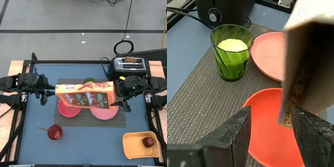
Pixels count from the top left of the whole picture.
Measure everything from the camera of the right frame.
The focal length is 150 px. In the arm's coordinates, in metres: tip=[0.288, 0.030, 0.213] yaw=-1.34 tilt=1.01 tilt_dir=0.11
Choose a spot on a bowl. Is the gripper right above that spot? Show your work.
Bowl: pixel (269, 120)
Where the gripper would land: (245, 164)
Error right in the picture ≈ 0.044 m
Error up in the picture ≈ 0.083 m
Picture right, in the arm's axes = (cos(yaw), sin(yaw)) = (cos(-1.34), sin(-1.34)) = (0.229, -0.973)
Picture up, in the arm's axes = (-sin(yaw), cos(yaw)) = (0.973, 0.229)
Move = error right · picture right + error up · picture up = 0.044 · (0.229, -0.973) + 0.083 · (0.973, 0.229) = (0.091, -0.024) m
New position = tip + move = (0.288, 0.030) + (0.091, -0.024) = (0.379, 0.006) m
Distance to move = √(0.091² + (-0.024)²) = 0.094 m
Lined up (within 0.02 m)? 0.094 ≥ 0.02, so no
